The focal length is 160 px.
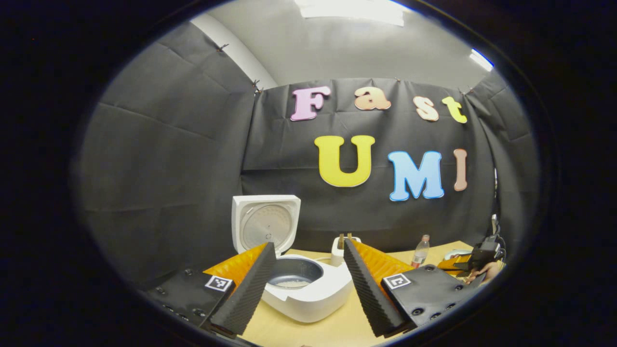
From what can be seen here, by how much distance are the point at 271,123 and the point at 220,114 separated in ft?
1.307

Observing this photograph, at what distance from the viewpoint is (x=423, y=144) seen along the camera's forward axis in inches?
30.07

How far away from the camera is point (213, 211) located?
0.749 meters

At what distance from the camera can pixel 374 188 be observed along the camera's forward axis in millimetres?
824

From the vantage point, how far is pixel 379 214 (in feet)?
2.609

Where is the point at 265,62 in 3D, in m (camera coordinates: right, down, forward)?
(-0.774, -2.289, 1.926)

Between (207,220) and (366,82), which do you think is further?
(366,82)

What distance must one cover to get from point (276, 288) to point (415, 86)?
1.612 metres

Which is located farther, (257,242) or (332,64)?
(332,64)

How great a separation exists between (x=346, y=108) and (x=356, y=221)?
2.729 feet

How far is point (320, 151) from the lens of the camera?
0.912 meters

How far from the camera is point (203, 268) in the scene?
556mm

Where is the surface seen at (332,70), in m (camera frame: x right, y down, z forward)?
(0.400, -2.069, 2.014)

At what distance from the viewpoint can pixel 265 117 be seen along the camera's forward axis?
3.627 ft

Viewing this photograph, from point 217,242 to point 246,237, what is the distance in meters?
0.514

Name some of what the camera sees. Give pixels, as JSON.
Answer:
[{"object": "white rice cooker", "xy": [313, 296]}]

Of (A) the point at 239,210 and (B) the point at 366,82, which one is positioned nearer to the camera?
(A) the point at 239,210

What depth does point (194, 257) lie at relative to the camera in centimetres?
52.8
